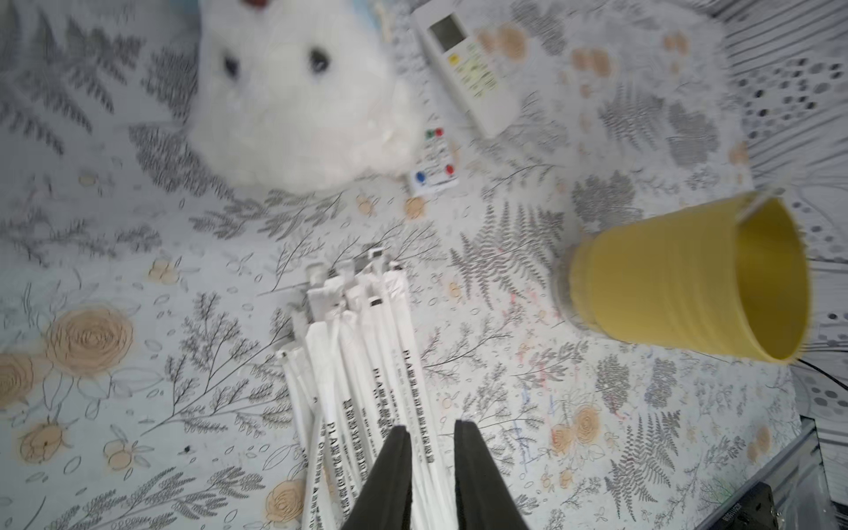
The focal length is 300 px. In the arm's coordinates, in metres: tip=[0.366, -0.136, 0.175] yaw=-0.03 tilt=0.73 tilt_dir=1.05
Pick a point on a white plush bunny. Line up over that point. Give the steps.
White plush bunny: pixel (307, 115)
Going straight down, the gripper lands at: (356, 367)
Gap right in the image ≈ -0.043 m
Gap up in the image ≈ 0.137 m
Image right, in the arm's axes = (cos(yaw), sin(yaw)) = (cos(-0.03), sin(-0.03)) = (1.000, -0.030)
Image up, in the arm's axes = (-sin(yaw), cos(yaw)) = (0.030, 1.000)
Move = gap right · image right + gap up · image up = -0.043 · (1.000, -0.030) + 0.137 · (0.030, 1.000) = (-0.039, 0.138) m
Goal = tip + move = (0.366, -0.136) + (-0.039, 0.138) = (0.327, 0.002) m
Length of the move = √((-0.039)² + 0.138²) = 0.143 m
Lined up before moving (within 0.02 m)? 0.143 ≥ 0.02, so no
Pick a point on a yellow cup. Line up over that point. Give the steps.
Yellow cup: pixel (690, 280)
Going straight down, the gripper lands at: (356, 367)
Gap right in the image ≈ 0.210 m
Gap up in the image ≈ 0.059 m
Image right, in the arm's axes = (cos(yaw), sin(yaw)) = (cos(-0.03), sin(-0.03)) = (1.000, -0.030)
Image up, in the arm's axes = (-sin(yaw), cos(yaw)) = (0.030, 1.000)
Move = gap right · image right + gap up · image up = 0.210 · (1.000, -0.030) + 0.059 · (0.030, 1.000) = (0.212, 0.053) m
Goal = tip + move = (0.366, -0.136) + (0.212, 0.053) = (0.578, -0.083) m
Length of the move = √(0.212² + 0.053²) = 0.219 m
Lined up before moving (within 0.02 m)? 0.219 ≥ 0.02, so no
